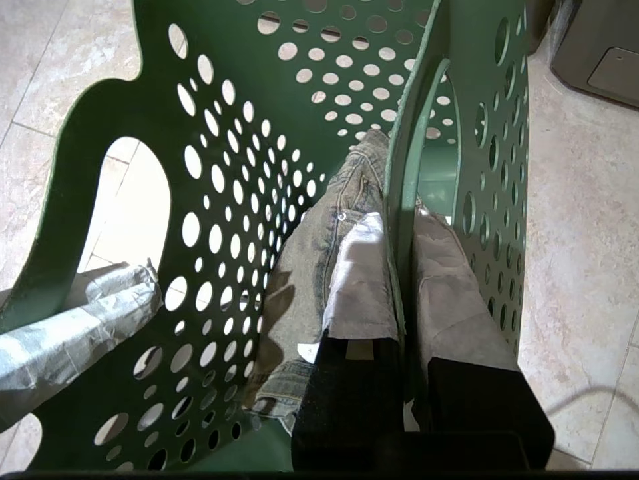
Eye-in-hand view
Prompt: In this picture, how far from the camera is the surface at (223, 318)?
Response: Looks like 242 mm.

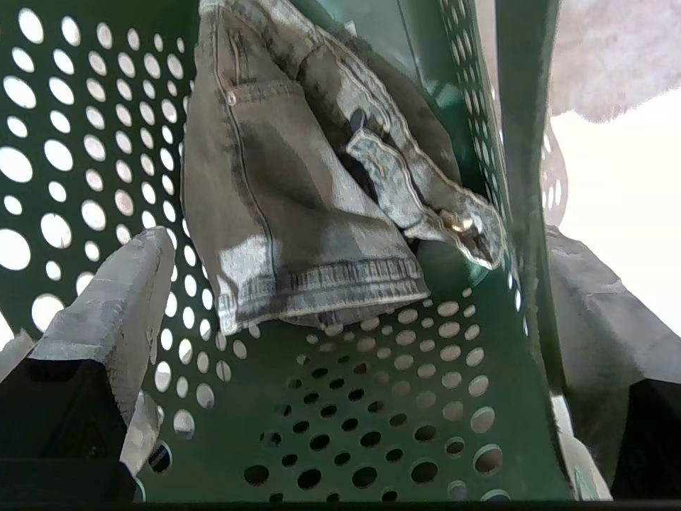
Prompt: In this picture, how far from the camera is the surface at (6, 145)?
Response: Looks like 145 mm.

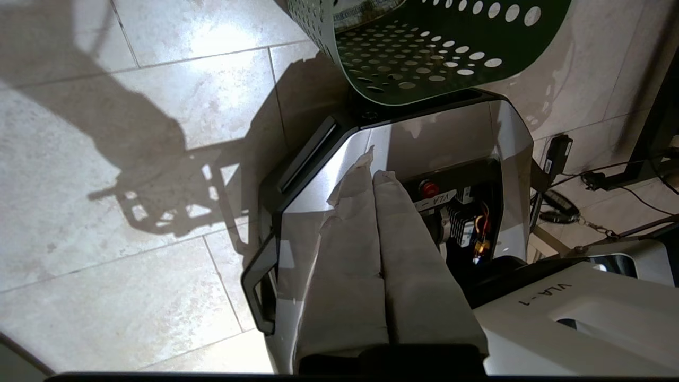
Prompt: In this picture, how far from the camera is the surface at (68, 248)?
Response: Looks like 643 mm.

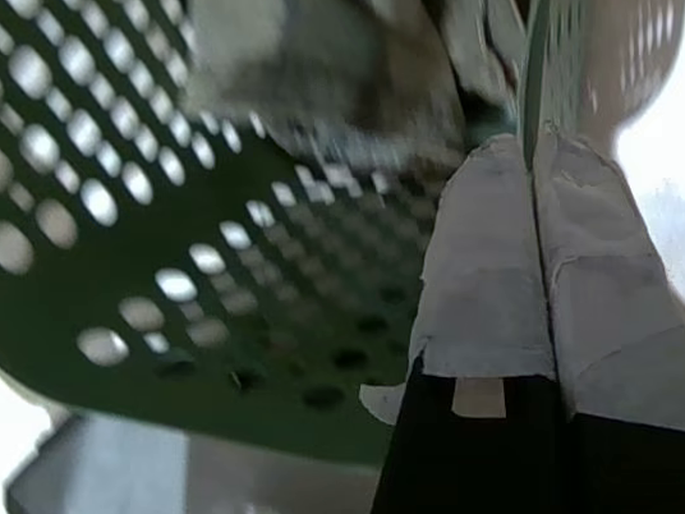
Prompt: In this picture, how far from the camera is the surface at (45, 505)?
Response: Looks like 531 mm.

